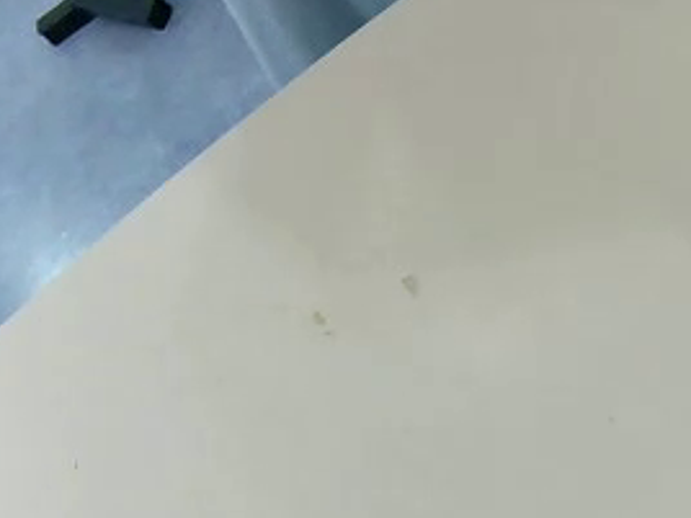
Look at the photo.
Tell me the distance from the viewpoint to the spot at pixel 125,45. Answer in a sentence.

I'd say 216.9 centimeters.

How far into the scene is the spot at pixel 94,462, counting from the camera? Tell me briefly.

Somewhere near 56.7 centimeters.

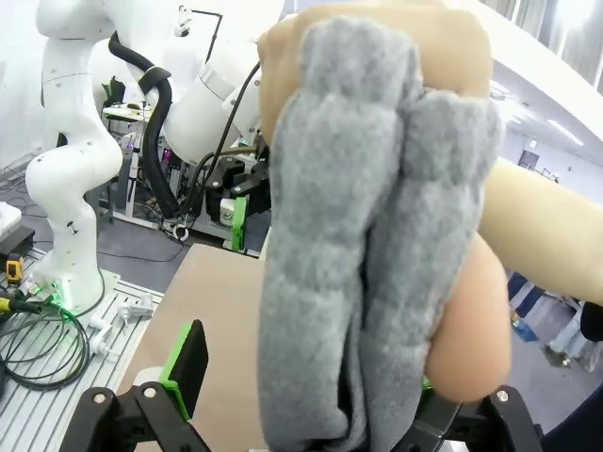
Tell me the distance from the viewpoint to the spot at pixel 179,56. Answer in a sentence.

I'd say 212.2 centimeters.

How far into the scene is the spot at pixel 76,106, counting from the camera? Tell me briefly.

Somewhere near 55.5 centimeters.

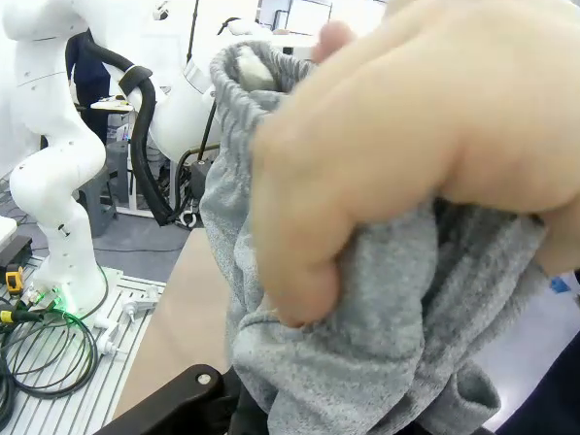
Tell me the distance from the viewpoint to the spot at pixel 173,413. Answer in a sentence.

I'd say 7.7 centimeters.

How far into the scene is the spot at pixel 35,314, counting from the camera? Tell me briefly.

Somewhere near 59.0 centimeters.

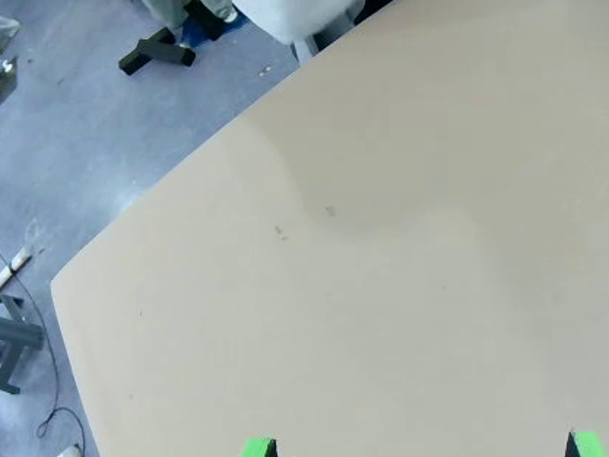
Tell me the distance from the viewpoint to the spot at pixel 205,352. Answer in a sentence.

I'd say 52.0 centimeters.

How far into the scene is the spot at pixel 319,424, counting from the camera? Tell me briefly.

Somewhere near 44.5 centimeters.

